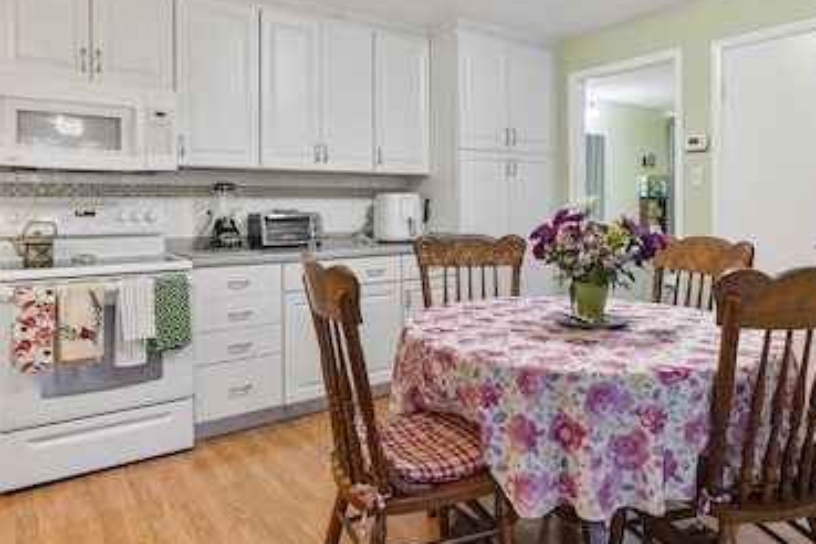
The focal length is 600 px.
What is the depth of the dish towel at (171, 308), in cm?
280.3
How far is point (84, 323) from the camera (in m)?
2.555
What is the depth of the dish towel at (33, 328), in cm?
246.3
